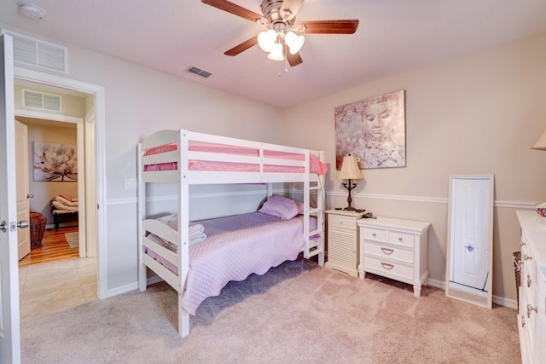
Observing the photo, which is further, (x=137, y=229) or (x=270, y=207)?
(x=270, y=207)

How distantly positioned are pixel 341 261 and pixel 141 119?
114 inches

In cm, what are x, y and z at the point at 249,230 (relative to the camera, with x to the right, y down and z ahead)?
(-25, 52, 248)

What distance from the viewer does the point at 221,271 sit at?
1.97 metres

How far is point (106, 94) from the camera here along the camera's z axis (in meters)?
2.32

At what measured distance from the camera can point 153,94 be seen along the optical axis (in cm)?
263

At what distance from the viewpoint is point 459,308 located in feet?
6.95

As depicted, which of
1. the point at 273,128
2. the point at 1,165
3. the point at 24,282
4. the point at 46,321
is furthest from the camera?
the point at 273,128

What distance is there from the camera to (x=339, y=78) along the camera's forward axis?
2.85m

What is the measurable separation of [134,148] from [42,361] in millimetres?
1814

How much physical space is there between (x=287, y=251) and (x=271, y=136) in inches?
81.9

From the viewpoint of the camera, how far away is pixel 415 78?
2.63 metres

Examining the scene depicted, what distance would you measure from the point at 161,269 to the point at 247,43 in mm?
2020

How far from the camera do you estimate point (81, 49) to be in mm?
2188

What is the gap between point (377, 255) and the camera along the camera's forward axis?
2.60 meters

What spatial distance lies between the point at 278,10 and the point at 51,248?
4.87 metres

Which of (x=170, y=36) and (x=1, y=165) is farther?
(x=170, y=36)

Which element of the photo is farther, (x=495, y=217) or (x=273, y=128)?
(x=273, y=128)

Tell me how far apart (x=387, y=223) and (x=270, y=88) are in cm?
227

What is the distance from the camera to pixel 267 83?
9.86ft

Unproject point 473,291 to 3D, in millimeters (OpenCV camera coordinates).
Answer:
(1943, 1060, 2254)

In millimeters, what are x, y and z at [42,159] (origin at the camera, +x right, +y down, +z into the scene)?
(-5068, -487, 5098)

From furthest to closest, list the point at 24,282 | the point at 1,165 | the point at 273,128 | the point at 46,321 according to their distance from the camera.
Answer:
the point at 273,128, the point at 24,282, the point at 46,321, the point at 1,165
